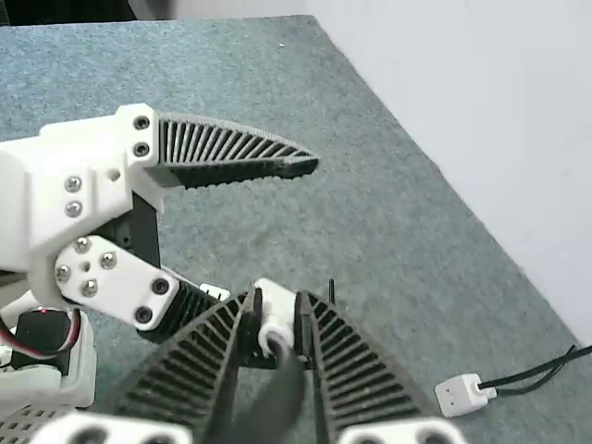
Is it more than 70 cm from the camera to the point at (363, 177)?
A: Yes B: No

B: No

depth of the point at (568, 272)
A: 15.8 cm B: 27.8 cm C: 49.0 cm

C: 49.0 cm

If I'm looking through this camera, how far away is the point at (518, 201)?
A: 102.7 cm B: 51.9 cm C: 73.0 cm D: 36.9 cm

B: 51.9 cm

